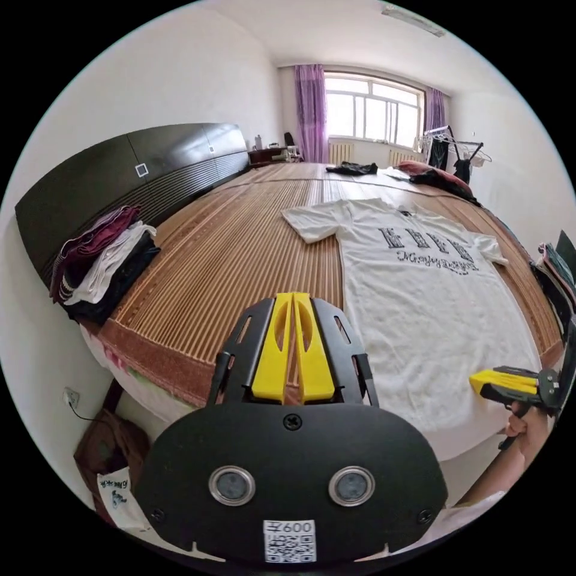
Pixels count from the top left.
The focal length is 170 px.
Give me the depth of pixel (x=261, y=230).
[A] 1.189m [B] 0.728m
B
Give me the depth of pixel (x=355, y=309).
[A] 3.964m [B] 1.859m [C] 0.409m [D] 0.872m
C
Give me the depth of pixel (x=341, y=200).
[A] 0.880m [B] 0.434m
A
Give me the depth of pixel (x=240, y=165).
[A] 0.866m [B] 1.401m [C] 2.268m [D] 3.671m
C
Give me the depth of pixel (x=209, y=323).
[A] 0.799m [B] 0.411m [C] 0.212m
B
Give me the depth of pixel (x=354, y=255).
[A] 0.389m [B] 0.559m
B
